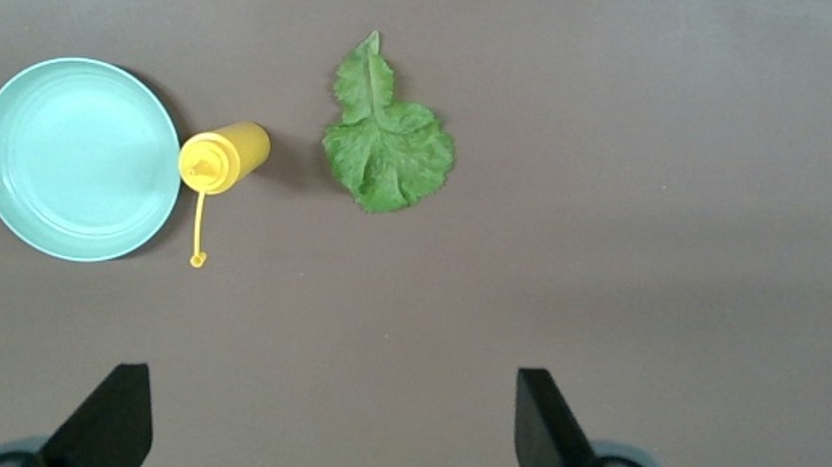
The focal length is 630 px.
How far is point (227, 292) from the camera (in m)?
0.637
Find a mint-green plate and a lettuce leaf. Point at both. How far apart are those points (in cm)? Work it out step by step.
Mint-green plate: pixel (78, 152), depth ≈ 61.3 cm
Lettuce leaf: pixel (388, 148), depth ≈ 60.1 cm
Difference in the image plane ≈ 30.7 cm
Depth difference = 61.3 - 60.1 = 1.2 cm
Distance = √(difference in the image plane² + depth difference²) = √(30.7² + 1.2²) = 30.7 cm
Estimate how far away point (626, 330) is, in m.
0.631
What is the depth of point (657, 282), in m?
0.623
